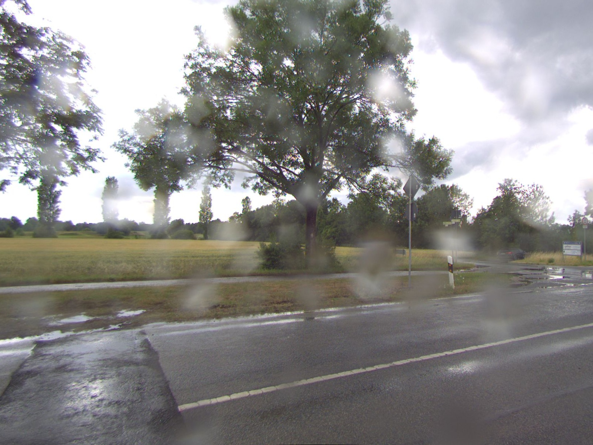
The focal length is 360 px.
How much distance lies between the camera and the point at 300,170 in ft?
54.1

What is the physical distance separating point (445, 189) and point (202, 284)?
62.9 metres

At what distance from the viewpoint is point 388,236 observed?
76.8 m

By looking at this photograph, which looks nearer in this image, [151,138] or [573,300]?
[573,300]

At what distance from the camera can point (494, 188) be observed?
2044 inches

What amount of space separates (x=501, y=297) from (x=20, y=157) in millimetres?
17011

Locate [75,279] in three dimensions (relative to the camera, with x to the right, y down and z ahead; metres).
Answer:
(-6.21, 1.54, 10.76)

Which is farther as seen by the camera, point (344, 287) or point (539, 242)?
point (539, 242)

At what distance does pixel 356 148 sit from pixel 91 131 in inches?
481

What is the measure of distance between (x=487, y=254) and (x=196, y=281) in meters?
47.1

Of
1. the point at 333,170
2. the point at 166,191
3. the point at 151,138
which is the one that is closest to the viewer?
the point at 166,191

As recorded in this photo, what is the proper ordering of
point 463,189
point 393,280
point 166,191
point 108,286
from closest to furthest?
point 108,286
point 393,280
point 166,191
point 463,189

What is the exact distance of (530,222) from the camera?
50166 mm

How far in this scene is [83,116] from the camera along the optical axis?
13.0m

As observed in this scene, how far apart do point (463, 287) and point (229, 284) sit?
6.54 m

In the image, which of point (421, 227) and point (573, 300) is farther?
point (421, 227)

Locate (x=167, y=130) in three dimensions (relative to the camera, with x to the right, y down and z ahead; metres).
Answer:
(-5.50, -3.80, 16.16)

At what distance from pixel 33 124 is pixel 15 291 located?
892 cm

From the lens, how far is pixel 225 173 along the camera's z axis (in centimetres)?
2217

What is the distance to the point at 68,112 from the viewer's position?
35.6 ft

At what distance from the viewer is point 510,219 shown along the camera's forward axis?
4877 centimetres

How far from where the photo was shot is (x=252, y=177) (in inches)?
901

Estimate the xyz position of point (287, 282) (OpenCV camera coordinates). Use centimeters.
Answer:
(-26, 172, 1104)
